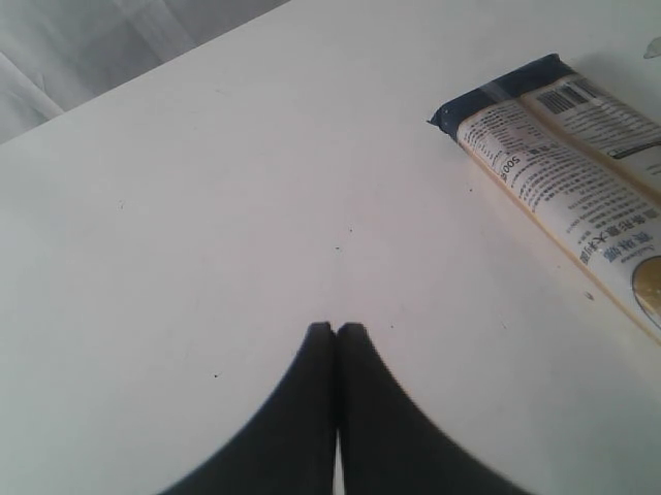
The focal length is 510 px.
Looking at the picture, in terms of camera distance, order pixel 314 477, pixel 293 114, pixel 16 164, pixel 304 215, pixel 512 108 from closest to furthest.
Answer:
1. pixel 314 477
2. pixel 512 108
3. pixel 304 215
4. pixel 293 114
5. pixel 16 164

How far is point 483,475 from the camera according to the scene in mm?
63

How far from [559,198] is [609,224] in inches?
1.17

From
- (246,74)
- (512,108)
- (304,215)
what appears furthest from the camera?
(246,74)

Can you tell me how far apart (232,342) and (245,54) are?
411 millimetres

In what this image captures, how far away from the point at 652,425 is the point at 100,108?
69.6 cm

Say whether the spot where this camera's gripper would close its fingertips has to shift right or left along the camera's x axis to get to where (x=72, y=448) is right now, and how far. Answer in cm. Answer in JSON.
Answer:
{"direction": "left", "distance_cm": 15.5}

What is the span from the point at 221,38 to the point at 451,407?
1.955ft

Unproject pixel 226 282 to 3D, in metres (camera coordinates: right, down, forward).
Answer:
(-0.070, 0.039, 0.350)

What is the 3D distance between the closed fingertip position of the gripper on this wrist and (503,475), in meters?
0.129

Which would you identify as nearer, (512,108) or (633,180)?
(633,180)

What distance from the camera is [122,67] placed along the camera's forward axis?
77.0 centimetres

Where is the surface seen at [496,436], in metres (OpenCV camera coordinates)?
(0.070, 0.089, 0.215)

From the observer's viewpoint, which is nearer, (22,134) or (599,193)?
(599,193)

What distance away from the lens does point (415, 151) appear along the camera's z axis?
0.361m

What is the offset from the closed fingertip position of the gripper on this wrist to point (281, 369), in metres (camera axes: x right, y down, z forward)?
(-0.028, 0.049, 0.163)

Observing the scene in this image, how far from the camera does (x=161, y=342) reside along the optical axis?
33.8cm

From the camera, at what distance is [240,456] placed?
0.222 ft

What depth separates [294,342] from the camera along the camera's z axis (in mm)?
291

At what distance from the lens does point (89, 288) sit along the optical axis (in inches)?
16.37

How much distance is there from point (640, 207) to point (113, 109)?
0.628 metres

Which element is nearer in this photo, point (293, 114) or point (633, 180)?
point (633, 180)

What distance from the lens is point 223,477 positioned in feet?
0.204

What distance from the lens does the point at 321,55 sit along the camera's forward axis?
0.524m

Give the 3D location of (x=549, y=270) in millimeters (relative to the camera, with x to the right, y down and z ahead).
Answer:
(111, 23, 256)

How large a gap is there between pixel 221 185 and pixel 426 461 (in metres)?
0.392

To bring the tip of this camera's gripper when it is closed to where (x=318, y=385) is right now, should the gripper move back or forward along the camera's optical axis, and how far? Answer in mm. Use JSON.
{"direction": "back", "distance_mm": 32}
